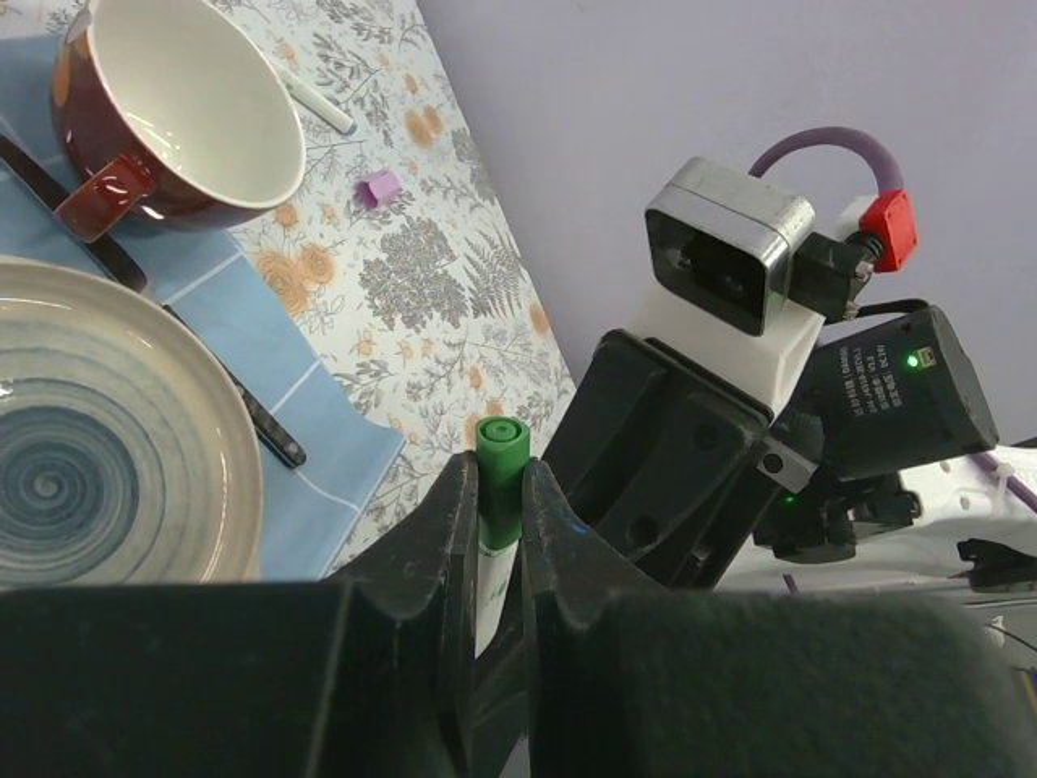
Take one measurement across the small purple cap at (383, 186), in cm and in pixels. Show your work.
Real size ≈ 3.6 cm
Opposite edges: (360, 198), (398, 179)
Size in pixels = √((398 - 360)² + (198 - 179)²) = 42 px
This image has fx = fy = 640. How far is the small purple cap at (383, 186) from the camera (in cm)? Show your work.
Distance = focal length · real size / size in pixels = 640 · 3.6 / 42 = 54.9 cm
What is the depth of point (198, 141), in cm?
34.8
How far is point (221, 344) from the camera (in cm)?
35.7
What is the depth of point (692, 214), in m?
0.175
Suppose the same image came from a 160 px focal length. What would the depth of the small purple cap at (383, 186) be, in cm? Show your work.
Distance = focal length · real size / size in pixels = 160 · 3.6 / 42 = 13.7 cm
